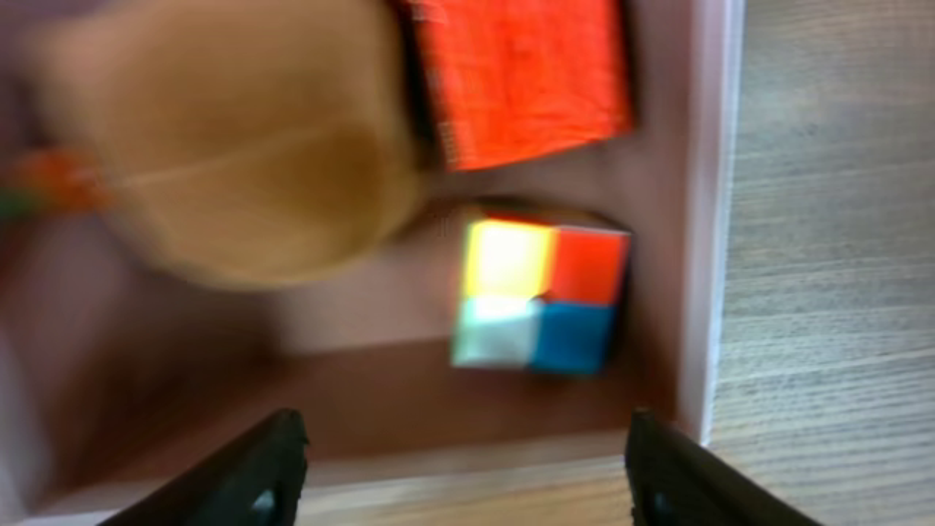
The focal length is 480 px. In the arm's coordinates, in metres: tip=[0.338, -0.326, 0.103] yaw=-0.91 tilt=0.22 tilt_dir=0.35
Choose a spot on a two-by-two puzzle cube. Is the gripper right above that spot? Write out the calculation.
Two-by-two puzzle cube: pixel (547, 256)
Spot straight below the gripper: (448, 278)
Gap right in the picture ≈ 0.032 m
Gap up in the picture ≈ 0.021 m
Picture right, in the arm's axes = (cos(yaw), sin(yaw)) = (cos(-0.91), sin(-0.91)) = (0.614, -0.790)
Picture up, in the arm's axes = (-sin(yaw), cos(yaw)) = (0.790, 0.614)
Move = gap right × picture right + gap up × picture up = 0.032 × (0.614, -0.790) + 0.021 × (0.790, 0.614) = (0.036, -0.012) m
New position = tip + move = (0.338, -0.326) + (0.036, -0.012) = (0.374, -0.338) m
Distance to move = √(0.036² + (-0.012)²) = 0.038 m
Lined up (within 0.02 m)? 0.038 ≥ 0.02, so no
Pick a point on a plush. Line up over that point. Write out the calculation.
Plush: pixel (225, 101)
Spot straight below the gripper: (448, 278)
Gap right in the picture ≈ -0.050 m
Gap up in the picture ≈ 0.064 m
Picture right, in the arm's axes = (cos(yaw), sin(yaw)) = (cos(-0.91), sin(-0.91)) = (0.614, -0.790)
Picture up, in the arm's axes = (-sin(yaw), cos(yaw)) = (0.790, 0.614)
Move = gap right × picture right + gap up × picture up = -0.050 × (0.614, -0.790) + 0.064 × (0.790, 0.614) = (0.020, 0.079) m
New position = tip + move = (0.338, -0.326) + (0.020, 0.079) = (0.358, -0.247) m
Distance to move = √(0.020² + 0.079²) = 0.081 m
Lined up to begin with (within 0.02 m)? 0.081 ≥ 0.02, so no
